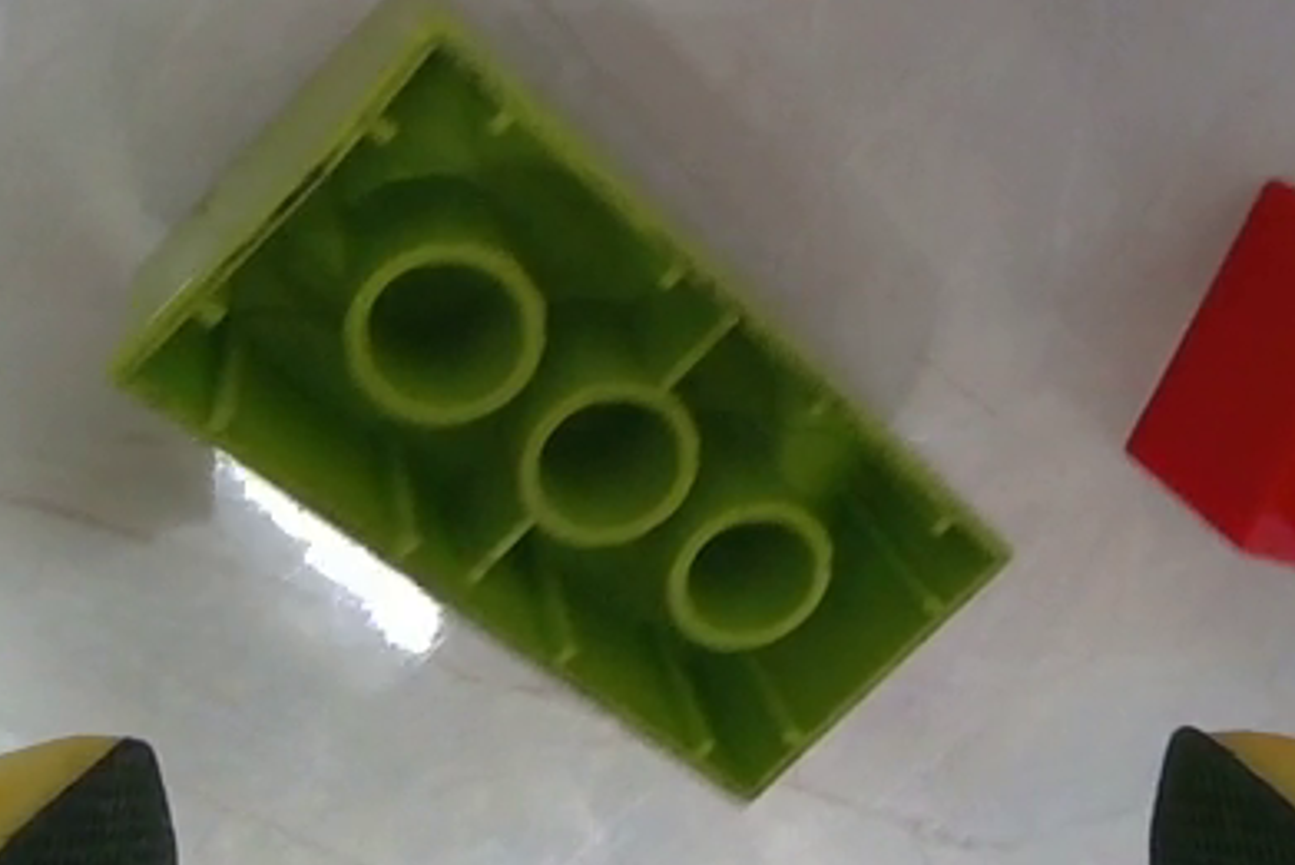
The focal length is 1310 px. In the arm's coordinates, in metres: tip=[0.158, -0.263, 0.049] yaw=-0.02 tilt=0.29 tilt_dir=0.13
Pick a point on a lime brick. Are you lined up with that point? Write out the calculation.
Lime brick: at (564, 472)
Going straight down, the gripper lands at: (616, 696)
Error right in the image ≈ -0.002 m
Error up in the image ≈ 0.019 m
Image right, in the arm's axes = (cos(yaw), sin(yaw)) = (cos(-0.02), sin(-0.02)) = (1.000, -0.020)
Image up, in the arm's axes = (-sin(yaw), cos(yaw)) = (0.020, 1.000)
Move = error right × image right + error up × image up = -0.002 × (1.000, -0.020) + 0.019 × (0.020, 1.000) = (-0.002, 0.019) m
Goal = tip + move = (0.158, -0.263) + (-0.002, 0.019) = (0.156, -0.244) m
Length of the move = √((-0.002)² + 0.019²) = 0.019 m
Lined up (within 0.02 m)? 0.019 < 0.02, so yes
